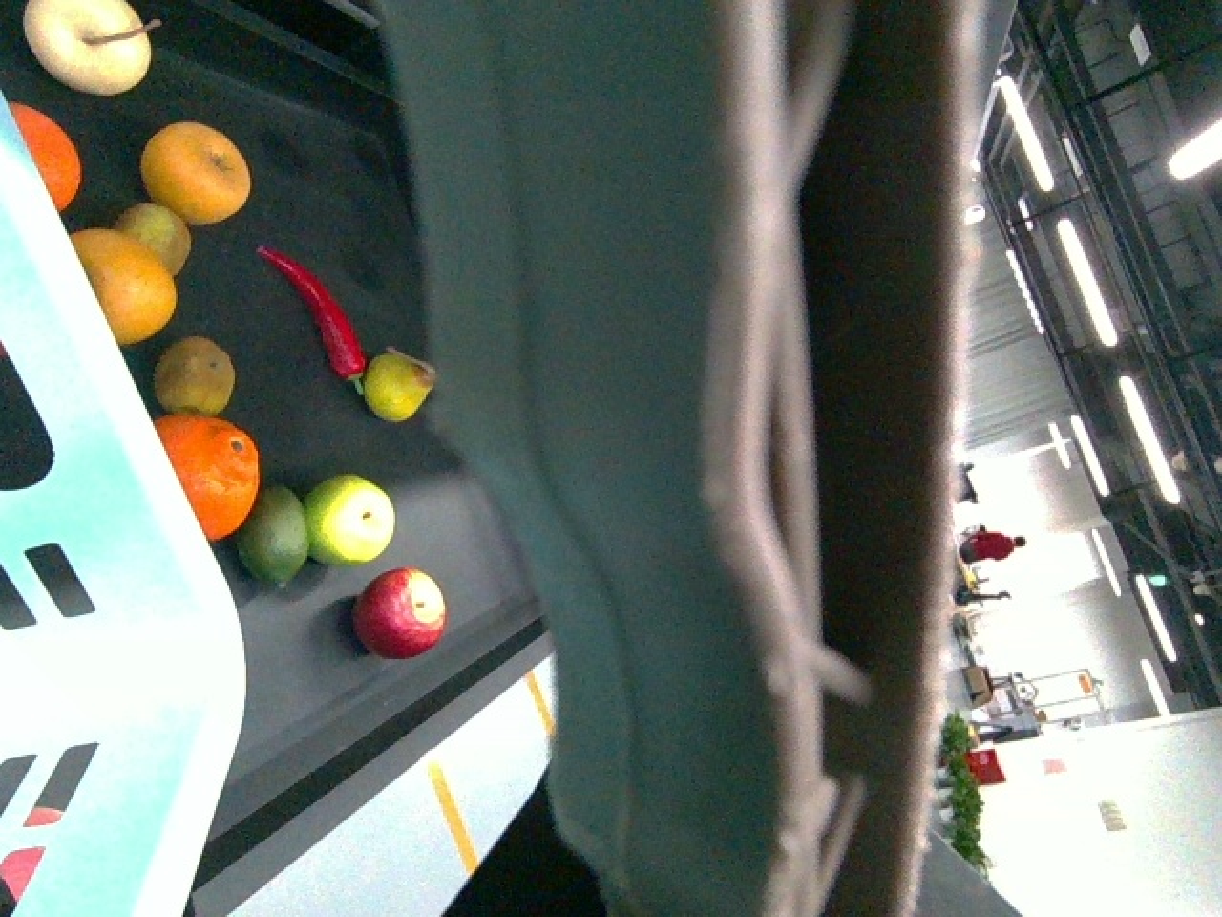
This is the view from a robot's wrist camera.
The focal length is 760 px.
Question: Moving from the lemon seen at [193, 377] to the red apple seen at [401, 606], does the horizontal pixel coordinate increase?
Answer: yes

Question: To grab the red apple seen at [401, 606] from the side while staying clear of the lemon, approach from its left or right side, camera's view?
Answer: right

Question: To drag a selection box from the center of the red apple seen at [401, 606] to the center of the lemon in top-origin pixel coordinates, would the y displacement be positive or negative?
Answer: negative

